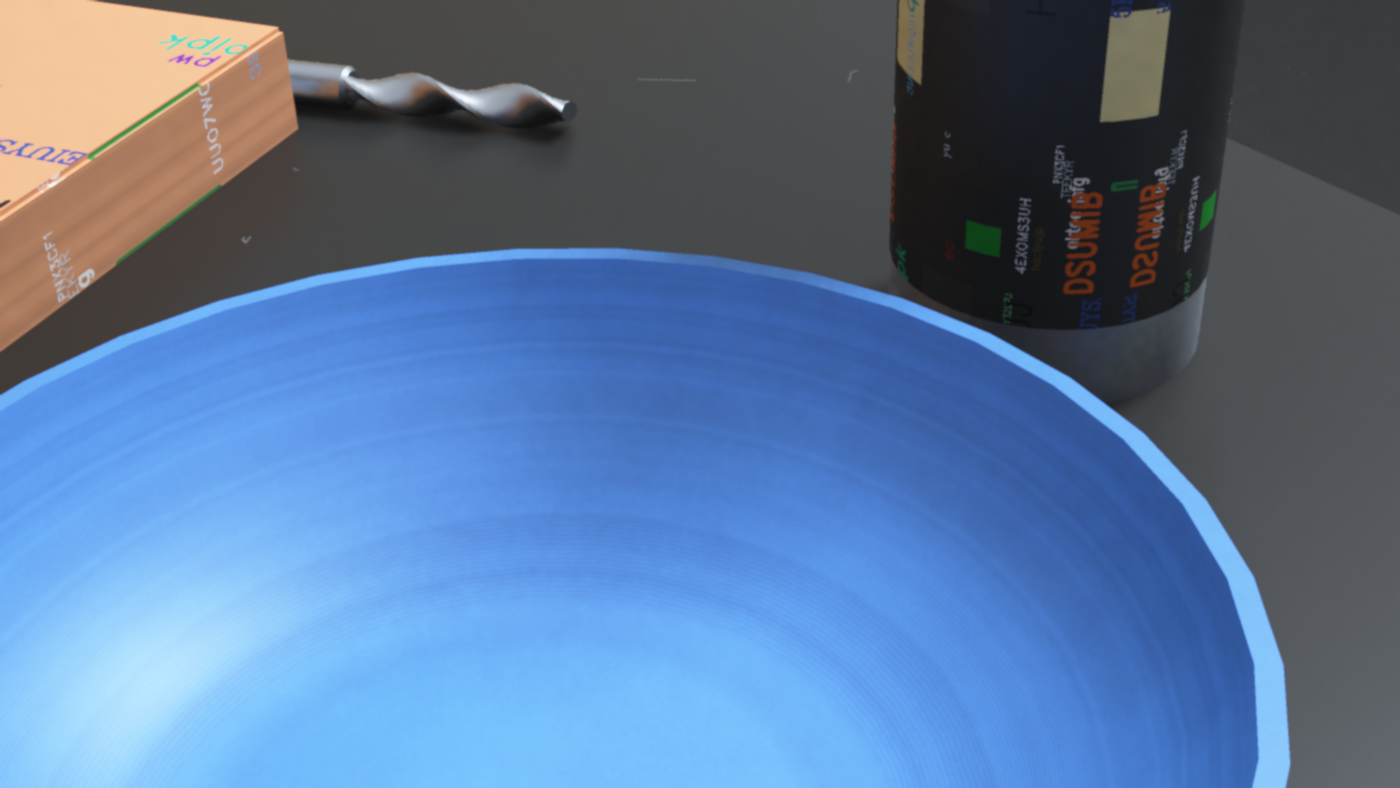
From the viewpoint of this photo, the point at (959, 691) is 23.7 cm away.
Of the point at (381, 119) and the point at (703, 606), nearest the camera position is the point at (703, 606).
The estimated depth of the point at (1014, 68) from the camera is 28.0 cm.
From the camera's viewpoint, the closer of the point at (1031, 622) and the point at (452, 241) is the point at (1031, 622).
